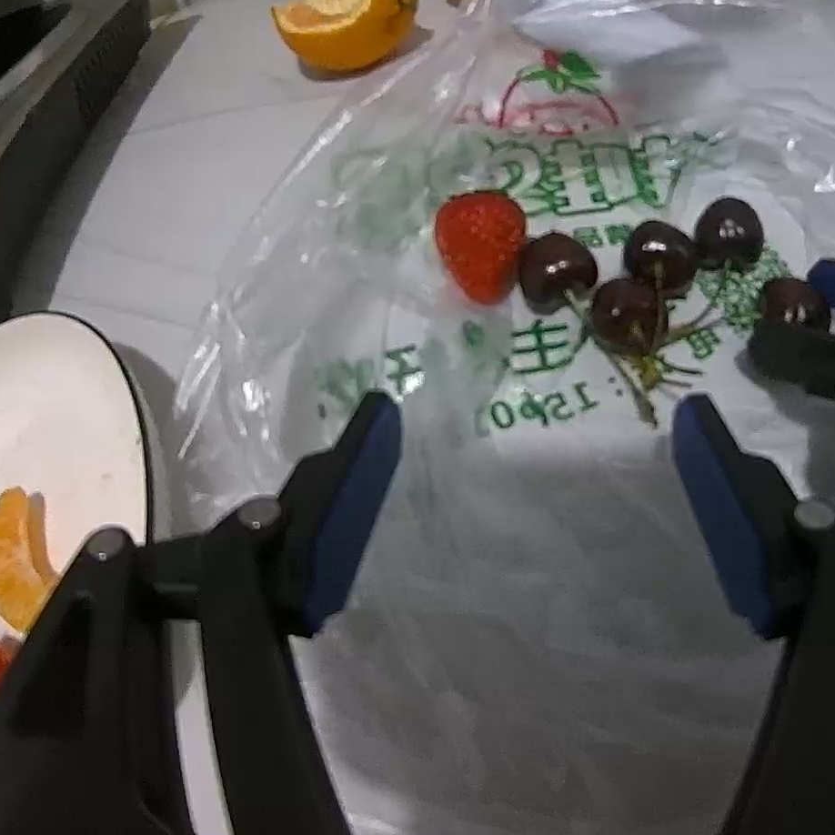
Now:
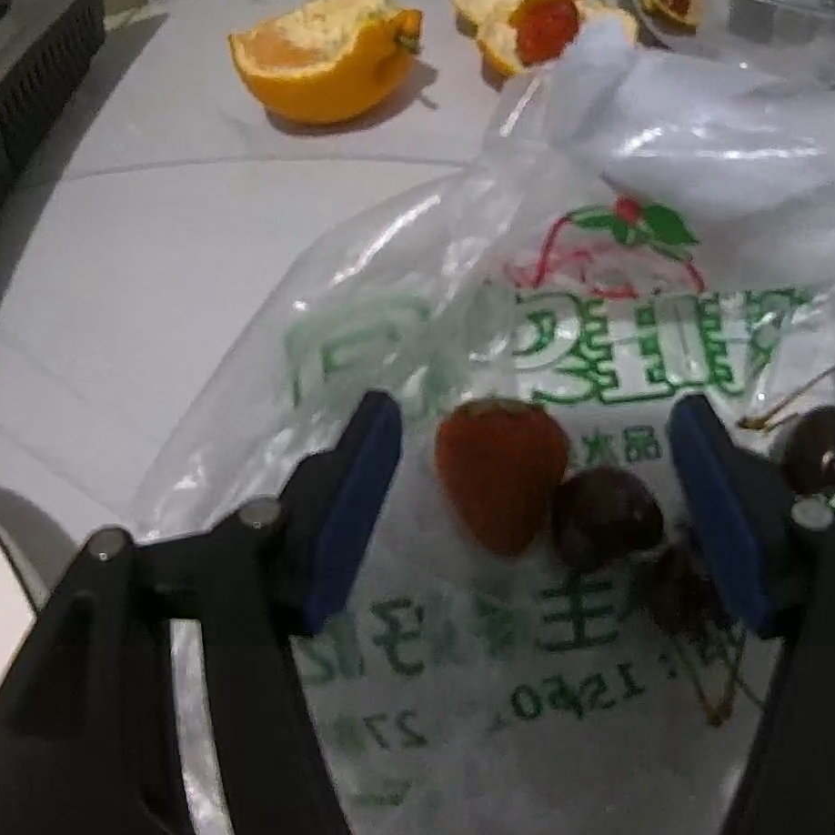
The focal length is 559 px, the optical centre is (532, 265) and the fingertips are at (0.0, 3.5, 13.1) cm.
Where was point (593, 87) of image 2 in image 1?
out of view
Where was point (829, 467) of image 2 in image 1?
[726, 233]
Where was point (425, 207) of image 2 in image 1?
[413, 65]
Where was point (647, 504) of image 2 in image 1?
[586, 256]
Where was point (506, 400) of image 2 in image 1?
[481, 192]
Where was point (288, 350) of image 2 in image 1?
[316, 173]
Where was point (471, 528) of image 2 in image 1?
[459, 286]
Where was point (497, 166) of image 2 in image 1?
[464, 34]
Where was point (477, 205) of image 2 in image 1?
[453, 60]
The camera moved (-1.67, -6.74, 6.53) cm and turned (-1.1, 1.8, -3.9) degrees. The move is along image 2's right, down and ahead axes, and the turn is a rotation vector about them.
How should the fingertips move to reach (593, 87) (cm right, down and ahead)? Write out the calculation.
In image 1: out of view, so can't triangulate
Estimated depth: about 11.6 cm
Right of the camera: about 1.3 cm
Down from the camera: about -3.9 cm
Offset = (right, down, depth) - fingertips = (1.3, -3.9, 11.6) - (0.0, 3.5, 13.1) = (1.3, -7.4, -1.5) cm
Is that point where the fingertips would close? no
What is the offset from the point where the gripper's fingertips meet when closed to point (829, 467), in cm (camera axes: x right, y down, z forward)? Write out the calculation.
In image 1: (726, 233)
Lens distortion: too large to triangulate
Estimated depth: about 13.3 cm
Right of the camera: about 8.3 cm
Down from the camera: about 5.6 cm
Offset = (right, down, depth) - fingertips = (8.3, 5.6, 13.3) - (0.0, 3.5, 13.1) = (8.3, 2.1, 0.2) cm
Is that point where the fingertips would close? no
